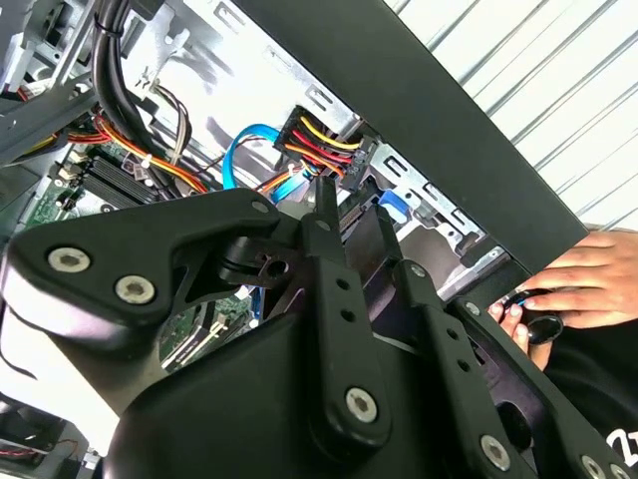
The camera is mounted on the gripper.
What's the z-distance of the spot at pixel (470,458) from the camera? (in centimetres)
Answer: 6.5 centimetres
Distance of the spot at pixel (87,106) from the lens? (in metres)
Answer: 0.273 metres
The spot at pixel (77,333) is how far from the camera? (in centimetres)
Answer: 6.4 centimetres
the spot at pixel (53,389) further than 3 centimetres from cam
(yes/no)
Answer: Yes
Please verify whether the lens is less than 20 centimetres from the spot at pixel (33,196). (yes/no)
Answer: No
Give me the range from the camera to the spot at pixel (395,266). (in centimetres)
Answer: 12.7 centimetres
